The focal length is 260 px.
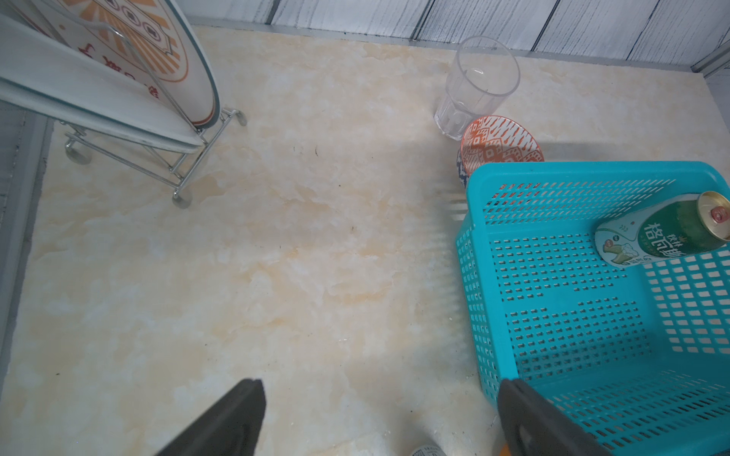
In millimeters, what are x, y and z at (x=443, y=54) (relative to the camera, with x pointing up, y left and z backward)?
(280, -116, -414)

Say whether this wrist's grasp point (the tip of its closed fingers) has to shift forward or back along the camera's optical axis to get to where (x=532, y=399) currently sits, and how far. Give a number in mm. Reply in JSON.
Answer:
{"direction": "back", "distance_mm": 17}

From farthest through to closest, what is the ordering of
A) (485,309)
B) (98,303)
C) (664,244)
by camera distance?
(664,244) > (98,303) > (485,309)

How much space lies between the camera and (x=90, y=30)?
0.210 m

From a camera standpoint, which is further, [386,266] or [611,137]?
[611,137]

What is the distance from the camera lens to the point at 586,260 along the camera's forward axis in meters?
0.364

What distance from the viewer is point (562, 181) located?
27.5cm

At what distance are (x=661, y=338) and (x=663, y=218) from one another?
171 millimetres

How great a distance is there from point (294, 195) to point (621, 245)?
41.7cm

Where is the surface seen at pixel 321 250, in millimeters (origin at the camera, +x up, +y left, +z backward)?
(-13, 59, -297)

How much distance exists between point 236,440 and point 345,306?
0.692 ft

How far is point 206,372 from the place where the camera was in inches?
9.72

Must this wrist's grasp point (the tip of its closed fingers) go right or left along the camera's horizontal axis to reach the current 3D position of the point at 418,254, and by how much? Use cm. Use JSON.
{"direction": "right", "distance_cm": 5.7}

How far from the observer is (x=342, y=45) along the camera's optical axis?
0.380 metres

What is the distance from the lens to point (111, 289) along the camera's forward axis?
0.817 feet

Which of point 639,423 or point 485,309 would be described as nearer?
point 485,309

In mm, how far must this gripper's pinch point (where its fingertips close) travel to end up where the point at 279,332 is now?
202

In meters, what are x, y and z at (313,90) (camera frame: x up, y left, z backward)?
(0.190, 0.081, -0.350)

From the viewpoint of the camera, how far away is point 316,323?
10.88 inches

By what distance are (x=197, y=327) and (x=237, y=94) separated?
0.267m

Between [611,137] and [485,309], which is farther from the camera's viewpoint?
[611,137]

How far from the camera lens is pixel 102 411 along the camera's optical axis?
225mm

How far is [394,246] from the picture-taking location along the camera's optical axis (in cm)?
31.5

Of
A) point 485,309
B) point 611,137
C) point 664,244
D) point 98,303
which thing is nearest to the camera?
point 485,309

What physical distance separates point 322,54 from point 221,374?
15.70 inches

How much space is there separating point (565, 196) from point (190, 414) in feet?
1.473

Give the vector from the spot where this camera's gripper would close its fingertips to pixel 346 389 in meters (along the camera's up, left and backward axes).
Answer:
(-0.097, 0.027, -0.171)
